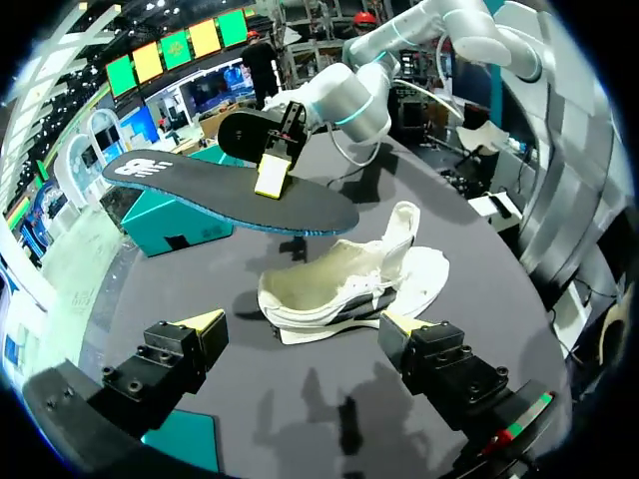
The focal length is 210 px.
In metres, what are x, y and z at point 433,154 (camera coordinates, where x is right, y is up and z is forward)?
(1.539, 1.081, 2.219)

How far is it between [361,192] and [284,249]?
0.26 m

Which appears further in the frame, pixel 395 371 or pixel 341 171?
pixel 341 171

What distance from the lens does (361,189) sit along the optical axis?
54.0 cm

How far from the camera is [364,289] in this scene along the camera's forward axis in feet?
0.77

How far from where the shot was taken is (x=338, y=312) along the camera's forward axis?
237mm

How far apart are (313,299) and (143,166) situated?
248mm

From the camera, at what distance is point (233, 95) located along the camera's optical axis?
410.8 cm

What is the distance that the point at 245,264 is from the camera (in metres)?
0.41

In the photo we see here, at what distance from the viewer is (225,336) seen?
100mm

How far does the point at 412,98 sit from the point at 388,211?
2608mm

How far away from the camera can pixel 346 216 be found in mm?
189

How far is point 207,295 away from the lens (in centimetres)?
36.8

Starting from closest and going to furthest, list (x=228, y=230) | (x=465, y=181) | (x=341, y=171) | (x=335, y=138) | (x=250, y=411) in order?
(x=250, y=411)
(x=228, y=230)
(x=341, y=171)
(x=335, y=138)
(x=465, y=181)

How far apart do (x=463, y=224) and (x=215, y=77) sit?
232.68 inches

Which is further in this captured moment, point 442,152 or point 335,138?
point 442,152

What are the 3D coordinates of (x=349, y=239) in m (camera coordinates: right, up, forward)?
(0.074, 0.000, 0.422)
